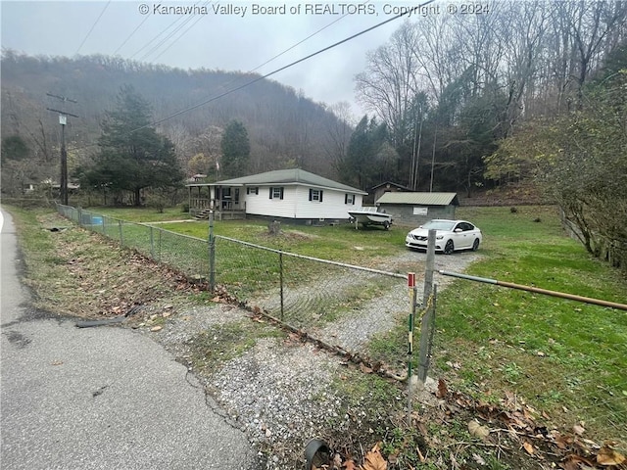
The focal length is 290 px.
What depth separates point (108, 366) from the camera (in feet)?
10.8

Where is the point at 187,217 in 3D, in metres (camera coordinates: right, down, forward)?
(-9.85, -1.34, 22.72)

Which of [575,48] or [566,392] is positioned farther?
[575,48]

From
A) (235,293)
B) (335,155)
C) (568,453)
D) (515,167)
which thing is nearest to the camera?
(568,453)

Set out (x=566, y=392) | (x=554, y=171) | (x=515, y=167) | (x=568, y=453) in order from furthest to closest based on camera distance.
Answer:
1. (x=515, y=167)
2. (x=554, y=171)
3. (x=566, y=392)
4. (x=568, y=453)

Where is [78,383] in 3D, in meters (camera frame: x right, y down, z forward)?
(-2.39, 1.51, 2.95)

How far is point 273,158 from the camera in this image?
4822 centimetres

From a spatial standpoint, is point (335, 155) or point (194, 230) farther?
point (335, 155)

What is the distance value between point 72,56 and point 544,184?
88.1ft

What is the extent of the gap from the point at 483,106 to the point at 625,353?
1496 inches

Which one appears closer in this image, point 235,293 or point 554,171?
point 235,293

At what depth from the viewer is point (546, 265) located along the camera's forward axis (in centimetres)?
1000

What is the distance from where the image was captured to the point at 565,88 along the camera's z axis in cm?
2892

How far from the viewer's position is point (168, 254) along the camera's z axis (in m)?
7.76

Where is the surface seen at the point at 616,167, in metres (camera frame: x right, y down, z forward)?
(6.86, -1.52, 6.57)

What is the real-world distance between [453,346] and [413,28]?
151 ft

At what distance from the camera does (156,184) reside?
3131cm

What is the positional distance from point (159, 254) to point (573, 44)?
4269 centimetres

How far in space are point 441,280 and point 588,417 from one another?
5035mm

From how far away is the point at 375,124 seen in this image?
40469 millimetres

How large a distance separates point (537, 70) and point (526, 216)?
59.4ft

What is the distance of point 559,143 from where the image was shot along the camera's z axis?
898 cm

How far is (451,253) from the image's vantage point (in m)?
12.2
